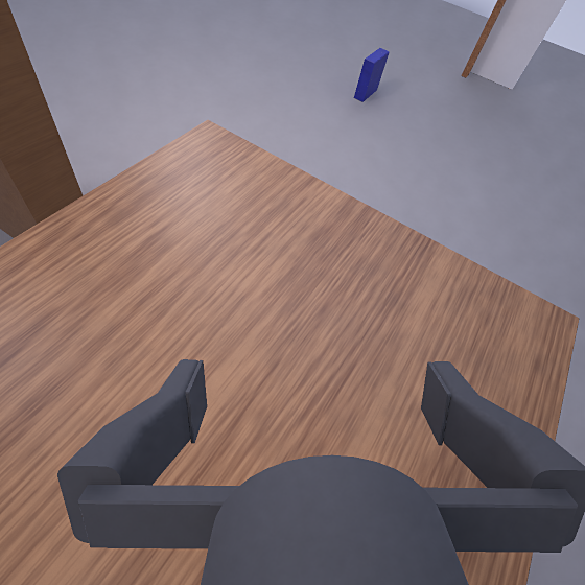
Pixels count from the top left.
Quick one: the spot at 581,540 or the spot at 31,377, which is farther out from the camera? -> the spot at 581,540
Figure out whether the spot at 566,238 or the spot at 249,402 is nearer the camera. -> the spot at 249,402
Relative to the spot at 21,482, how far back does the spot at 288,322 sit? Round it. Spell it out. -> sixteen centimetres
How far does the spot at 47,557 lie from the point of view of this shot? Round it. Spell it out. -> thirty-eight centimetres
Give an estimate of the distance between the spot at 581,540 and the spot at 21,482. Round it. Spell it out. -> one hundred forty-five centimetres
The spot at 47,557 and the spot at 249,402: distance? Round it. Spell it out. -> twenty-five centimetres
